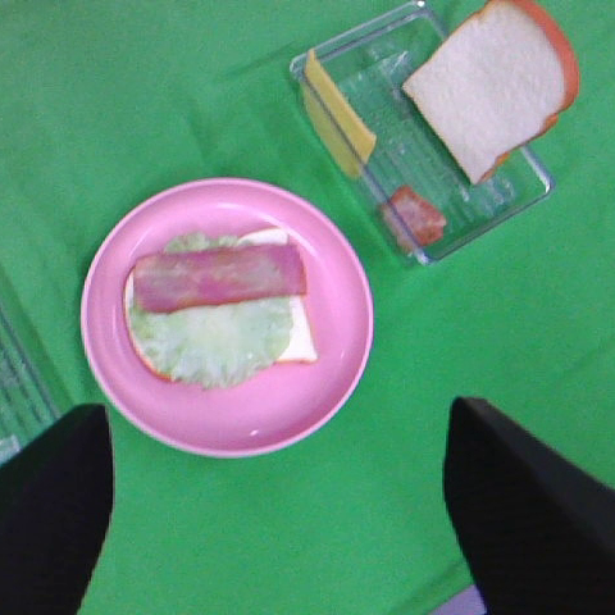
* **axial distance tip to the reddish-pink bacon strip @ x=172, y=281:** 0.320m
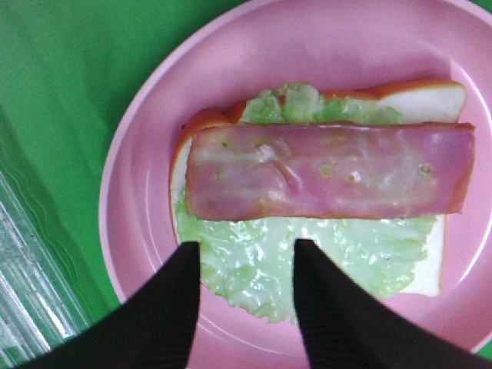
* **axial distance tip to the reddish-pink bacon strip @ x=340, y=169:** 0.046m
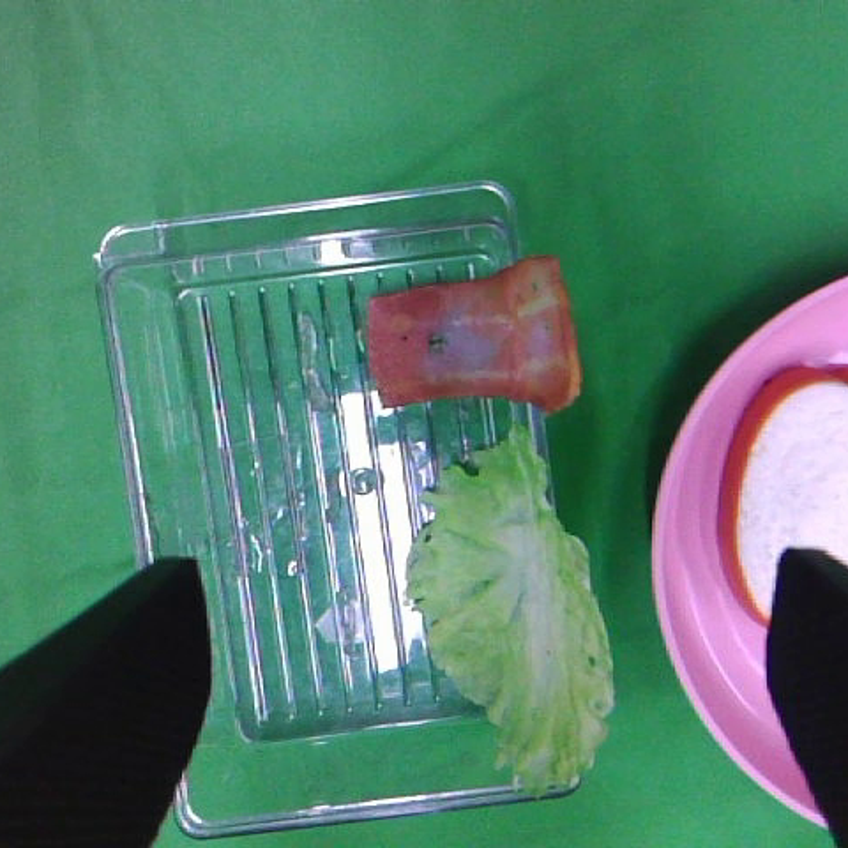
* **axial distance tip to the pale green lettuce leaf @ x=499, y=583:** 0.166m
